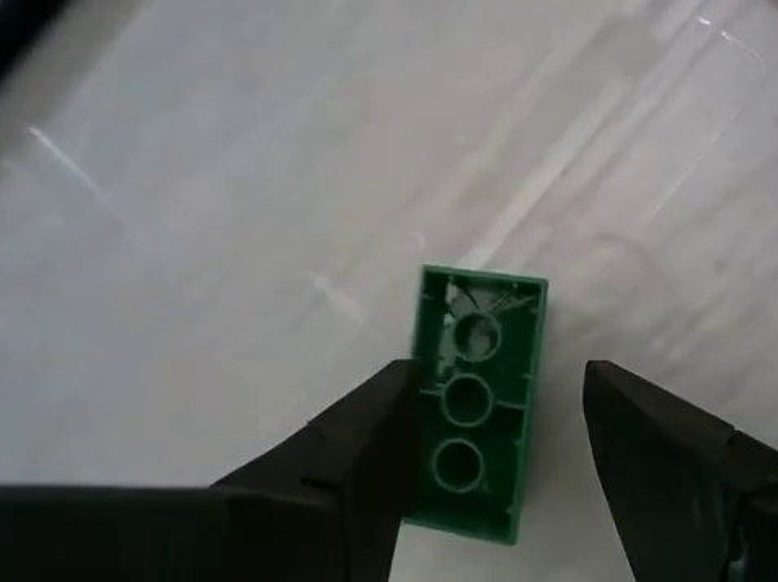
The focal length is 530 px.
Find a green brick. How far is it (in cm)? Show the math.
Pixel: (483, 307)
Edge pixels: (454, 532), (486, 273)
Span in the image = √((486 - 454)² + (532 - 273)²) = 261 px
Actual span ≈ 6.1 cm
Depth = focal length × actual span / span in the image = 530 × 6.1 / 261 = 12.4 cm
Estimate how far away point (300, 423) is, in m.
0.16
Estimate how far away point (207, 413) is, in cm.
16.2
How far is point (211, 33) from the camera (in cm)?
17.3
